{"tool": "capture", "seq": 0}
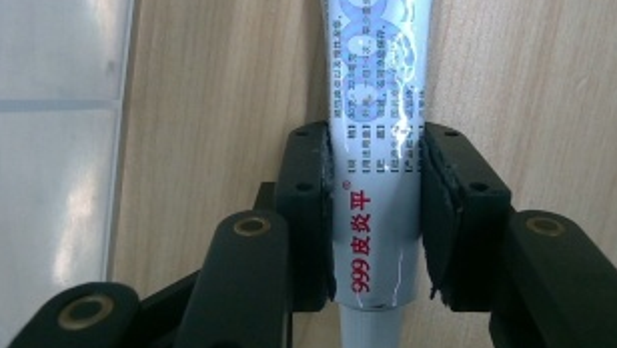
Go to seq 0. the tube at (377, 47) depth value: 8.5 centimetres
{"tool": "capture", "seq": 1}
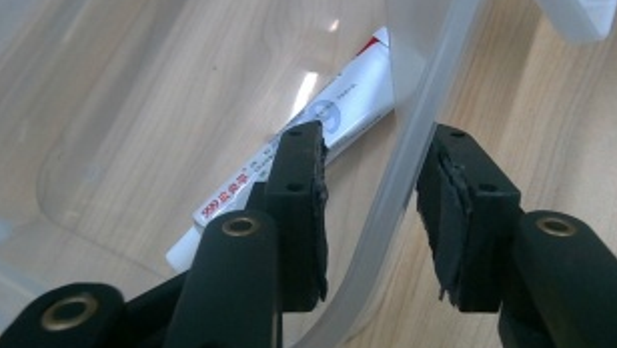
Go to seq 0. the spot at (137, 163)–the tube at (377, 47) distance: 6.6 centimetres
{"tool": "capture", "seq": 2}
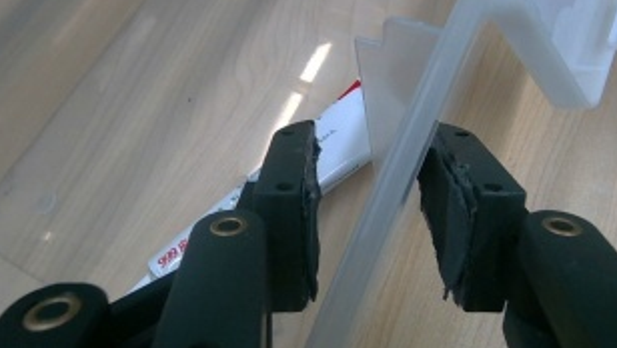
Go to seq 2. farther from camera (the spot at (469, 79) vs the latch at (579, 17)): the spot at (469, 79)
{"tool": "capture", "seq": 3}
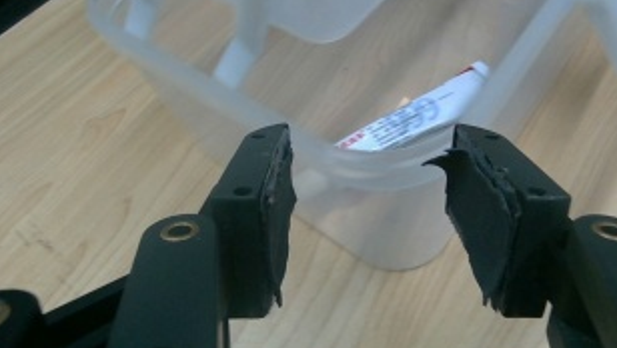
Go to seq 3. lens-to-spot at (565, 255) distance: 7.2 centimetres
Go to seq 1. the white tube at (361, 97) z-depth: 18.1 centimetres
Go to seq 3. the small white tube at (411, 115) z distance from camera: 23.4 centimetres
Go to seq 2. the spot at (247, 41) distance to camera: 21.8 centimetres
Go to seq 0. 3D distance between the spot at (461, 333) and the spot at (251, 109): 8.4 centimetres
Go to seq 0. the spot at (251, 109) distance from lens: 10.8 centimetres
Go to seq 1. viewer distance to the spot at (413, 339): 15.9 centimetres
